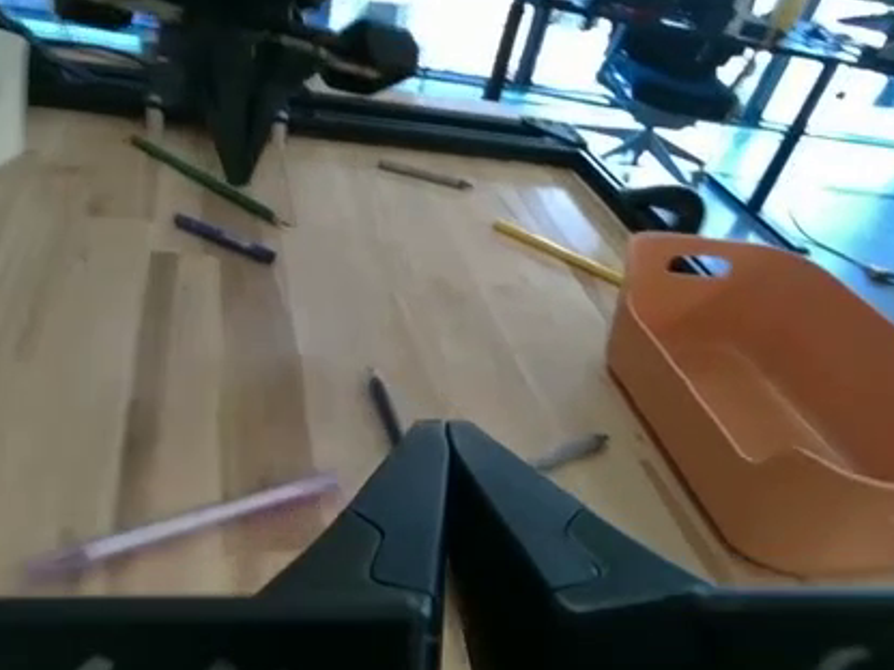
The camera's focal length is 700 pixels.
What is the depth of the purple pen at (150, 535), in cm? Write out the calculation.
Actual size ≈ 12.9 cm
Endpoints: (28, 574), (333, 477)
Size in pixels = √((333 - 28)² + (574 - 477)²) = 320 px
Depth = focal length × actual size / size in pixels = 700 × 12.9 / 320 = 28.2 cm
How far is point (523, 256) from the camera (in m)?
0.544
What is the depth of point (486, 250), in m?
0.541
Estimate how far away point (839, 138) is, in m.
4.316
